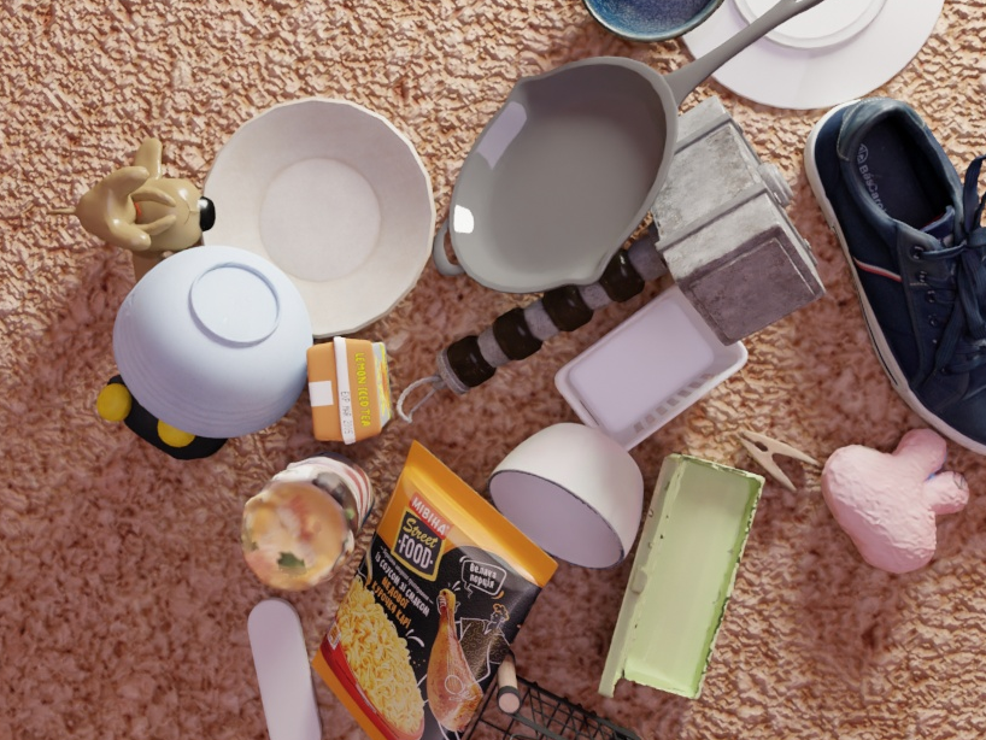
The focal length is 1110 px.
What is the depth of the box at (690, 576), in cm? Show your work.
Endpoints: (716, 463), (650, 687)
Actual size ≈ 18.1 cm
Size in the image = √((716 - 650)² + (687 - 463)²) = 234 px
Depth = focal length × actual size / size in the image = 1110 × 18.1 / 234 = 85.9 cm
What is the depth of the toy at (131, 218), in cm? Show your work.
Endpoints: (53, 213), (155, 138)
Actual size ≈ 9.8 cm
Size in the image = √((155 - 53)² + (213 - 138)²) = 127 px
Depth = focal length × actual size / size in the image = 1110 × 9.8 / 127 = 85.7 cm
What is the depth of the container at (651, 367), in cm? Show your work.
Endpoints: (582, 421), (709, 326)
Actual size ≈ 12.3 cm
Size in the image = √((709 - 582)² + (421 - 326)²) = 159 px
Depth = focal length × actual size / size in the image = 1110 × 12.3 / 159 = 85.9 cm
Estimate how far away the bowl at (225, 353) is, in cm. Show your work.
Endpoints: (111, 341), (313, 341)
Actual size ≈ 14.7 cm
Size in the image = 313 - 111 = 202 px
Depth = focal length × actual size / size in the image = 1110 × 14.7 / 202 = 80.8 cm
